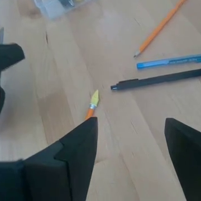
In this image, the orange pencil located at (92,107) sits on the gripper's left.
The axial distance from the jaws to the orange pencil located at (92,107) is 6 in.
